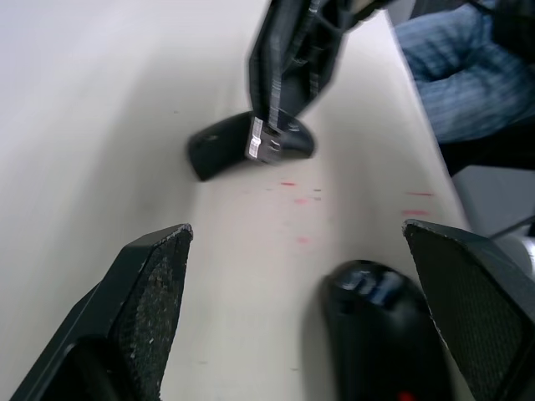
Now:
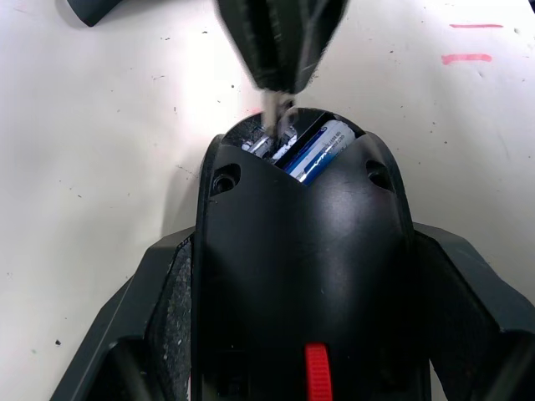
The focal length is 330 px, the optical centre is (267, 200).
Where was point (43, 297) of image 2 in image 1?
[202, 343]
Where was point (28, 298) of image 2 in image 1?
[194, 343]
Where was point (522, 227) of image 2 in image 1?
hidden
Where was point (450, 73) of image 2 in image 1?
hidden
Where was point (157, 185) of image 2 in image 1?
[258, 285]
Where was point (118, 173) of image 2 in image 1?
[236, 276]
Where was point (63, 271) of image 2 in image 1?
[211, 329]
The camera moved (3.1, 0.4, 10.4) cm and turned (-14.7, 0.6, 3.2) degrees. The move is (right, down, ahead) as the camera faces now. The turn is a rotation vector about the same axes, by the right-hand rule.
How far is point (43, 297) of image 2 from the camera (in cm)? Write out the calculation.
Match in image 1: (202, 343)
Lens distortion: small
With the camera's turn undone = (202, 343) rotated by (14.7, -0.6, -3.2) degrees = (209, 254)
Parallax in x = 209 - 43 = 166 px
Pixels from centre = 209 - 267 = -58 px
Depth = (focal length × move right - pixels from centre × move ahead) / parallax = (330 × 3.1 - (-58) × 10.4) / 166 = (1023 - (-603.2)) / 166 = 1626.2 / 166 = 9.8 cm
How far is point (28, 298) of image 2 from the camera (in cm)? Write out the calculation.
Match in image 1: (194, 343)
Lens distortion: small
With the camera's turn undone = (194, 343) rotated by (14.7, -0.6, -3.2) degrees = (201, 254)
Parallax in x = 201 - 28 = 173 px
Pixels from centre = 201 - 267 = -66 px
Depth = (focal length × move right - pixels from centre × move ahead) / parallax = (330 × 3.1 - (-66) × 10.4) / 173 = (1023 - (-686.4)) / 173 = 1709.4 / 173 = 9.9 cm
